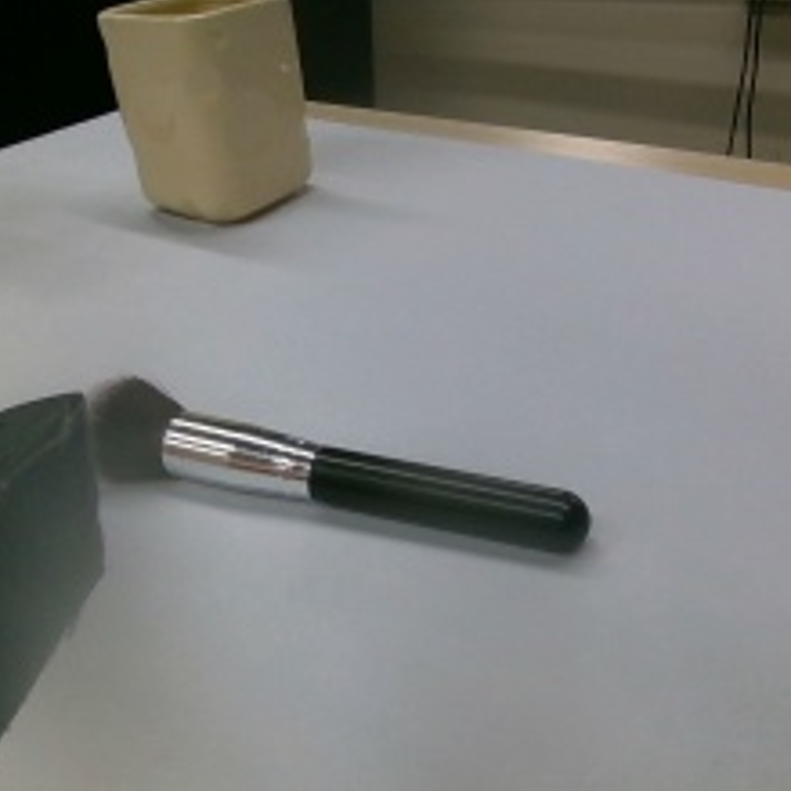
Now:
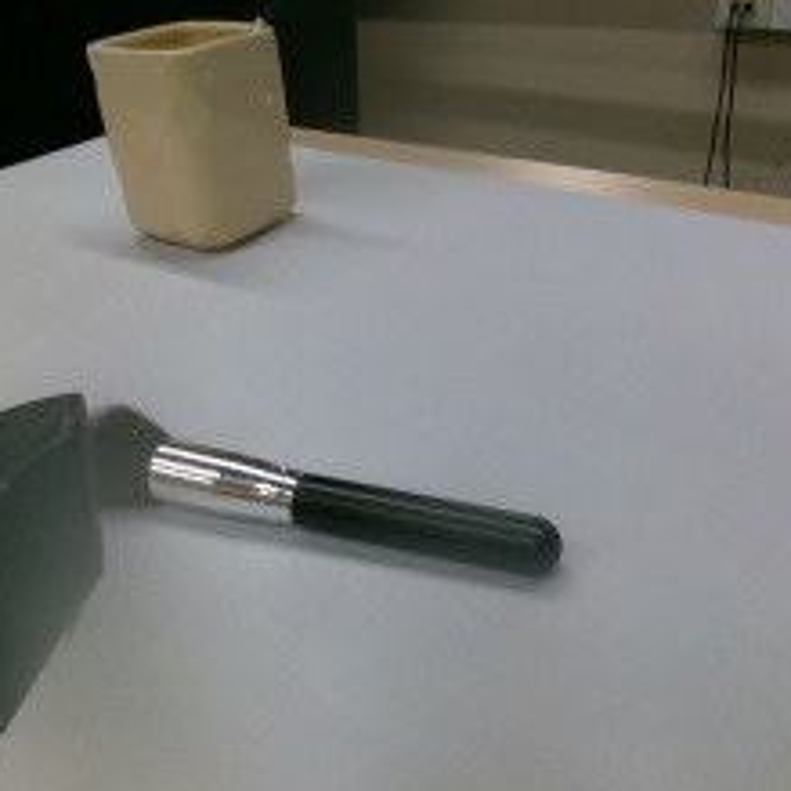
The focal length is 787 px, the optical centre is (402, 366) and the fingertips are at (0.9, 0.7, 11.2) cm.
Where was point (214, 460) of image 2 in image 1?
[230, 433]
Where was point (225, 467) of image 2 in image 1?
[242, 441]
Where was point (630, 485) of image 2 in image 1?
[658, 459]
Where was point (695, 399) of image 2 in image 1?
[721, 371]
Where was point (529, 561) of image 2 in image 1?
[556, 537]
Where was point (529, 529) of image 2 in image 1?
[556, 503]
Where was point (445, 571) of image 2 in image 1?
[469, 547]
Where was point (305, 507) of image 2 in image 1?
[324, 482]
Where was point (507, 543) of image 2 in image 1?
[533, 518]
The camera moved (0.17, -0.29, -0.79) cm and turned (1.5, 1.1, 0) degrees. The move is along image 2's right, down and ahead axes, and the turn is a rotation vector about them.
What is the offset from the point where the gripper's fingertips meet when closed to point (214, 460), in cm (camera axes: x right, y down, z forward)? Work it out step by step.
Same point in image 1: (230, 433)
Lens distortion: small
Corrected for the turn = (230, 433) rotated by (-1.5, -1.1, 0) degrees = (214, 454)
Disparity in y = 454 - 460 = -6 px, too small to triangulate
Estimated depth ~ 25.0 cm
Right of the camera = (x - centre x) * depth / focal length = (214 - 402) * 25.0 / 787 = -6.0 cm
Down from the camera = (y - centre y) * depth / focal length = (460 - 366) * 25.0 / 787 = 3.0 cm
Offset = (right, down, depth) - fingertips = (-6.0, 3.0, 25.0) - (0.9, 0.7, 11.2) = (-6.9, 2.3, 13.8) cm
Would closing now pinch that exact spot? no
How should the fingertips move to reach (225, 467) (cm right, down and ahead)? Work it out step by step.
Same point in image 1: (242, 441)
Lens distortion: small
Corrected for the turn = (242, 441) rotated by (-1.5, -1.1, 0) degrees = (226, 462)
Disparity in y = 462 - 467 = -5 px, too small to triangulate
Estimated depth ~ 24.8 cm
Right of the camera = (x - centre x) * depth / focal length = (225 - 402) * 24.8 / 787 = -5.6 cm
Down from the camera = (y - centre y) * depth / focal length = (467 - 366) * 24.8 / 787 = 3.2 cm
Offset = (right, down, depth) - fingertips = (-5.6, 3.2, 24.8) - (0.9, 0.7, 11.2) = (-6.5, 2.5, 13.6) cm
Would closing now pinch that exact spot? no
